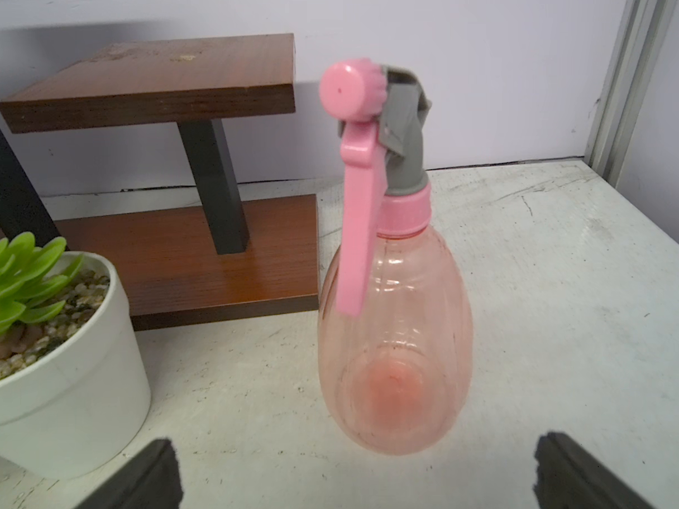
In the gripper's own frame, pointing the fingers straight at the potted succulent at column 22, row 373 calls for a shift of 14 centimeters to the left and 3 centimeters down.
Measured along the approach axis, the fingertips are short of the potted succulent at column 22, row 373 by 5 centimeters.
